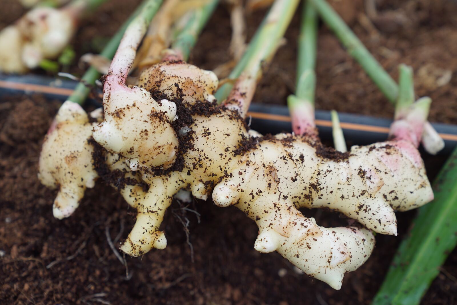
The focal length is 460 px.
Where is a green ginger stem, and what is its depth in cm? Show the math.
Position in the image: (338, 133)
Endpoints: (332, 110), (342, 152)
Apparent size = sqrt((342 - 332)**2 + (152 - 110)**2) = 43 px
Physical size ~ 2.6 cm
Distance from the camera = focal length * physical size / apparent size = 460 * 2.6 / 43 = 27.8 cm
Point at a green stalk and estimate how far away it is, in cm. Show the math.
Position in the image: (404, 89)
Endpoints: (400, 115), (407, 66)
Apparent size = sqrt((407 - 400)**2 + (115 - 66)**2) = 49 px
Physical size ~ 3.1 cm
Distance from the camera = focal length * physical size / apparent size = 460 * 3.1 / 49 = 29.1 cm
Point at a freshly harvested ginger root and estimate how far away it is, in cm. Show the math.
Position in the image: (251, 174)
Endpoints: (45, 141), (427, 201)
Apparent size = sqrt((427 - 45)**2 + (201 - 141)**2) = 387 px
Physical size ~ 19.9 cm
Distance from the camera = focal length * physical size / apparent size = 460 * 19.9 / 387 = 23.7 cm
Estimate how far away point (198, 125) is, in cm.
23.8
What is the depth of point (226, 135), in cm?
23.8
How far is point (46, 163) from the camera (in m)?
0.255
